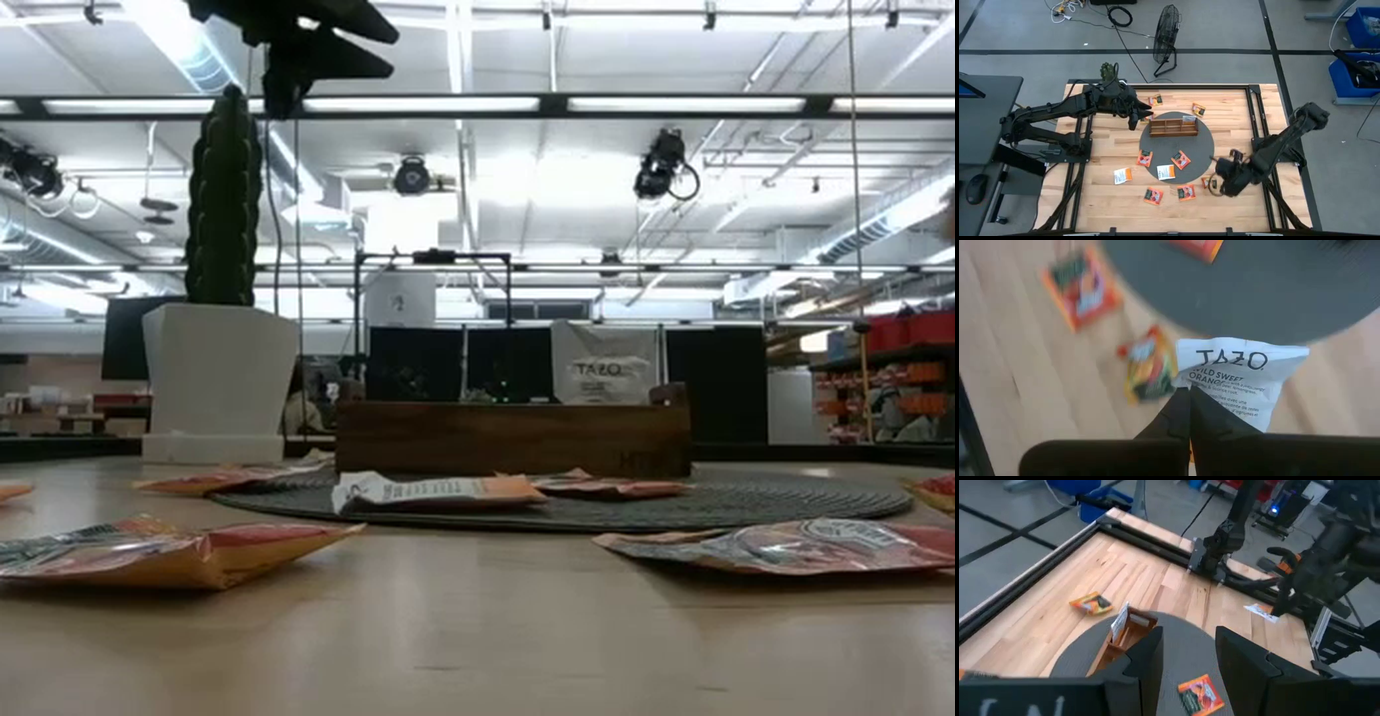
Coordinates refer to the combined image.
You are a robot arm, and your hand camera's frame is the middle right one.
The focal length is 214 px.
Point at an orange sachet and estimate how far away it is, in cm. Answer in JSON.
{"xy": [1147, 372], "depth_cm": 21.2}
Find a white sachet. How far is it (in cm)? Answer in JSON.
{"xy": [1238, 374], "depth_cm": 10.0}
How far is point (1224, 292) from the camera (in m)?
0.226
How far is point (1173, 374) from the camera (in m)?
0.224
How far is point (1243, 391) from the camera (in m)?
0.104
